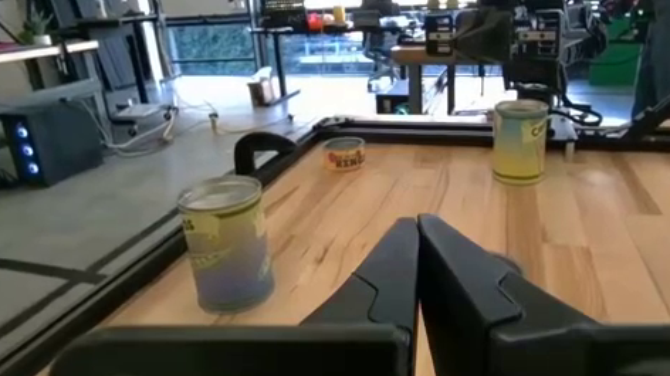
Operator: how far forward must the claw go to be level with the can located at (223, 222)
Options: 22 cm | 12 cm
Robot: 22 cm
Operator: lateral delta fingertips to the can located at (223, 222)
Options: left by 13 cm | right by 13 cm
Robot: left by 13 cm
